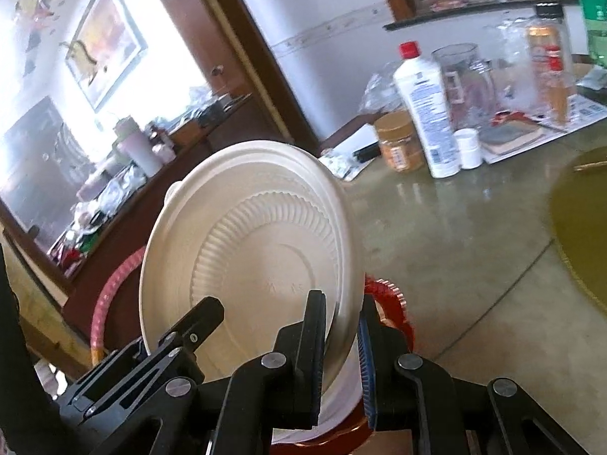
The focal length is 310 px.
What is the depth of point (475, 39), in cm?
120.5
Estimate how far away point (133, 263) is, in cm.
85.2
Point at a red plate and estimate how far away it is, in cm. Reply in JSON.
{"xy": [396, 306], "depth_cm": 25.2}
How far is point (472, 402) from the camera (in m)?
0.07
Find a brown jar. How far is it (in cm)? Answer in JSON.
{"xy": [397, 141], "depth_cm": 43.2}
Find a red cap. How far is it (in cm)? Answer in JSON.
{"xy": [410, 50], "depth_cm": 39.6}
